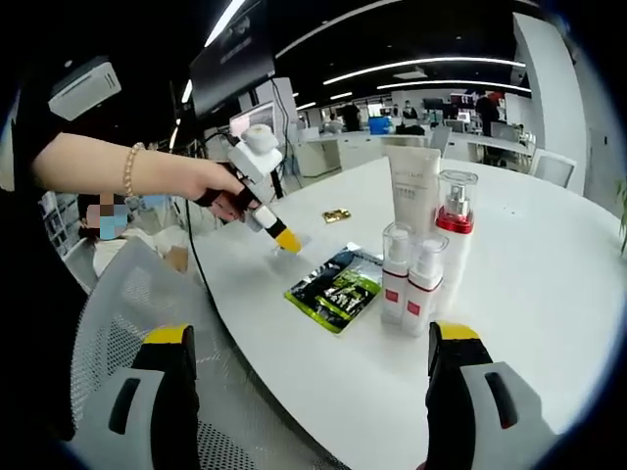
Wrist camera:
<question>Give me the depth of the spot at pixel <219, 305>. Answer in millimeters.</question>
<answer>310 mm.</answer>
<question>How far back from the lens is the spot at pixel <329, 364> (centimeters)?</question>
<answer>19.4 cm.</answer>
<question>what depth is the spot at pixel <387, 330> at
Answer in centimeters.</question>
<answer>21.4 cm.</answer>
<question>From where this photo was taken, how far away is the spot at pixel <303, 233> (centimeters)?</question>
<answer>47.0 cm.</answer>
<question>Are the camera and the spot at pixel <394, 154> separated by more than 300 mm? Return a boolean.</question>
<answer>False</answer>
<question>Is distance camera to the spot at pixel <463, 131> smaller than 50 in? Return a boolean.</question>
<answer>False</answer>
